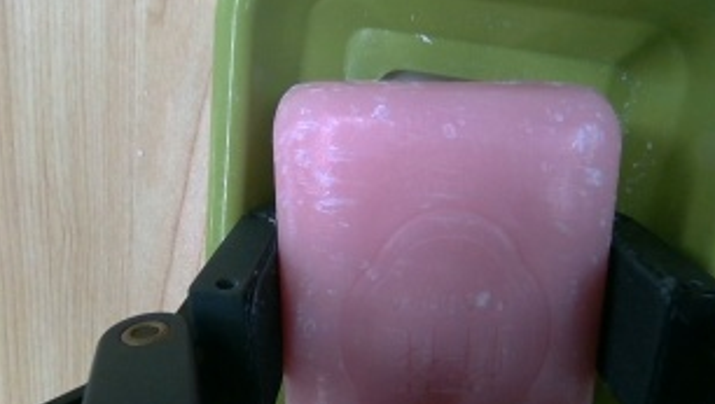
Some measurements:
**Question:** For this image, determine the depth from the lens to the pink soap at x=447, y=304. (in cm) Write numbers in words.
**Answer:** seven centimetres

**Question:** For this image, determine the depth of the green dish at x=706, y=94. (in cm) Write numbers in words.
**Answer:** nine centimetres

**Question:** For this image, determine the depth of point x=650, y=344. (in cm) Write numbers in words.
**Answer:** seven centimetres

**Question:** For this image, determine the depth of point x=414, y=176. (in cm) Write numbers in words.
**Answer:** seven centimetres

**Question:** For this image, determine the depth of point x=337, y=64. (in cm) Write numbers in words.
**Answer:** eleven centimetres

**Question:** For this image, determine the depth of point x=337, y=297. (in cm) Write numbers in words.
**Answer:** eight centimetres

